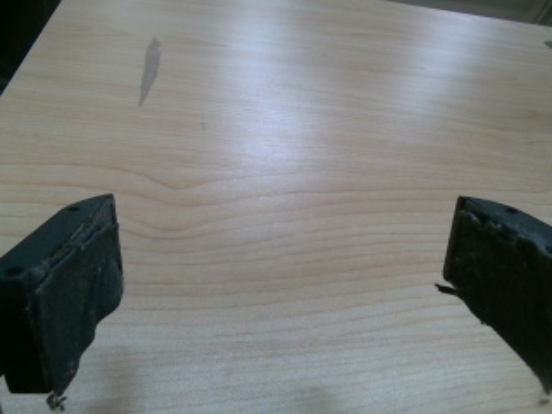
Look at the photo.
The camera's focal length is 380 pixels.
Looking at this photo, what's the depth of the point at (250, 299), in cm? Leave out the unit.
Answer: 13.5
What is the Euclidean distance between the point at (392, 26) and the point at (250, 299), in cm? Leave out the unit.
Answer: 36.9
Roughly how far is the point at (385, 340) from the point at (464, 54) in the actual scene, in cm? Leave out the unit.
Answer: 35.2
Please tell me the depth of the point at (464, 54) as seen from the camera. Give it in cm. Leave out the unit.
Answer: 38.6
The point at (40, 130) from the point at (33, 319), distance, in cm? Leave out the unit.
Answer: 14.7
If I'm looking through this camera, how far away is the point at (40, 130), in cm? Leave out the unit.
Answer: 17.2
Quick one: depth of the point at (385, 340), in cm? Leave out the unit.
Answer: 13.6
